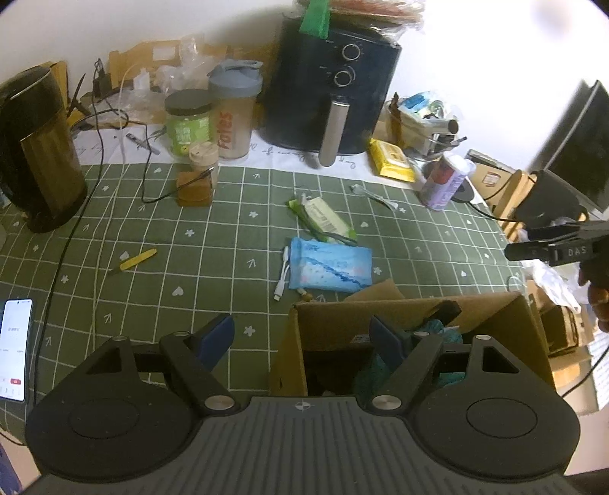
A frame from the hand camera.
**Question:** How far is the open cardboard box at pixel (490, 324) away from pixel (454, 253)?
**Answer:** Roughly 251 mm in a straight line.

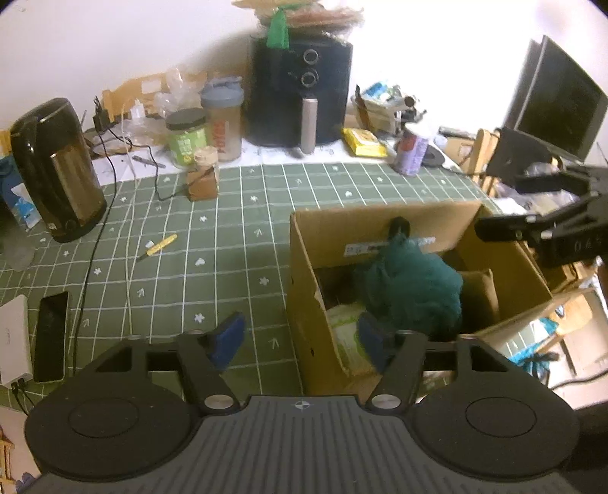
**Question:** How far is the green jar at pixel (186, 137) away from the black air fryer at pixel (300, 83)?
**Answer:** Roughly 275 mm in a straight line.

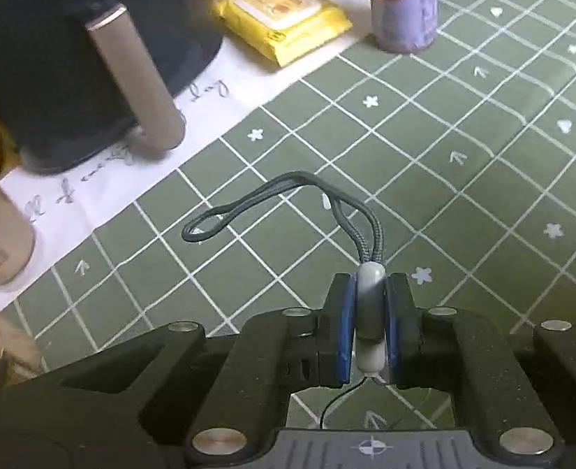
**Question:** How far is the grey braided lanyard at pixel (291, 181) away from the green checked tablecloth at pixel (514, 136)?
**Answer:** Roughly 194 mm in a straight line.

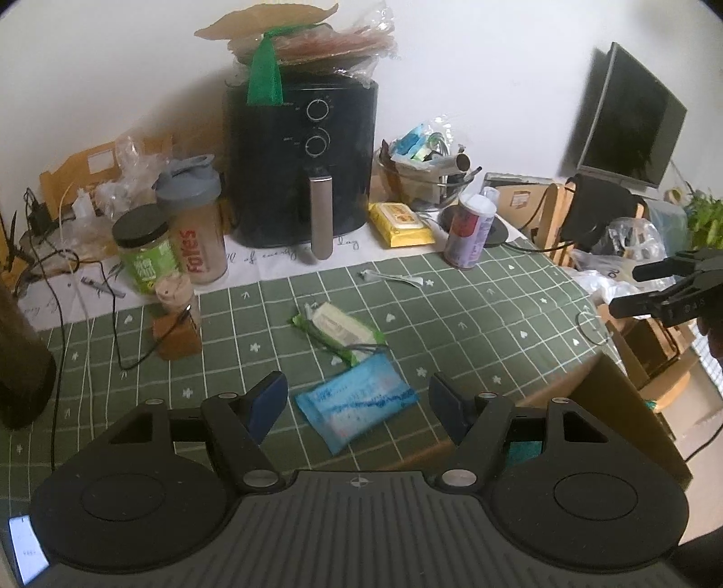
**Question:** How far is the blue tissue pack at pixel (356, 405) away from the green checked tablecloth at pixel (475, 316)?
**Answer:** Roughly 247 mm in a straight line.

